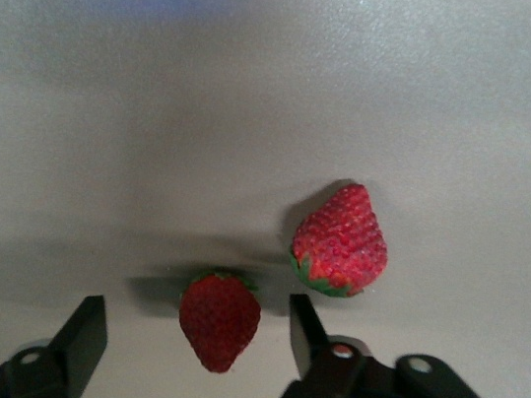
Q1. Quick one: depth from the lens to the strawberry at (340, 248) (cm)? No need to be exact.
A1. roughly 12 centimetres

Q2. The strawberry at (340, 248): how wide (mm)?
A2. roughly 32 millimetres

